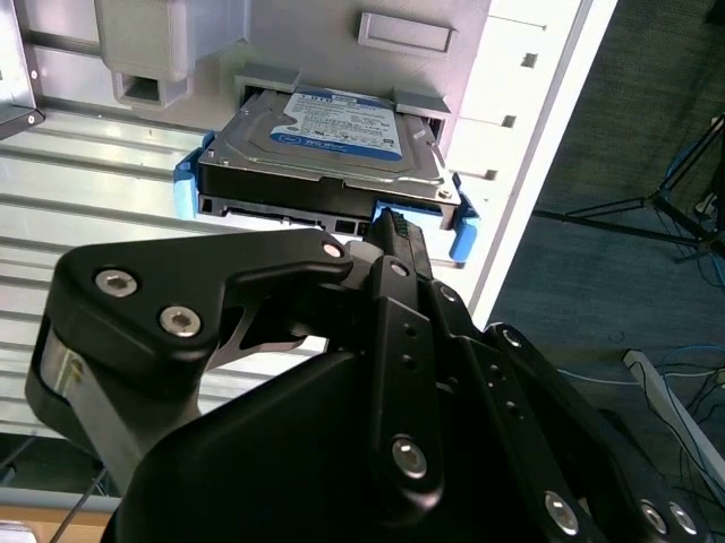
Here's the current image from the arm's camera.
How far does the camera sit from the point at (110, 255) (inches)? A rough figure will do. Roughly 3 in from the viewpoint.
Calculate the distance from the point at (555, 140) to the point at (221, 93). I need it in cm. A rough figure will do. Straight line: 23 cm.
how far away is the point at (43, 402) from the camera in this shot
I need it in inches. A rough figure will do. Estimated at 3 in.
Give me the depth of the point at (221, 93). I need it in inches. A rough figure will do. Roughly 12 in.
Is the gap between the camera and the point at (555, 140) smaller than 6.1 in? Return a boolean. false
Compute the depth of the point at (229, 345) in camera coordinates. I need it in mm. It's about 98 mm away.
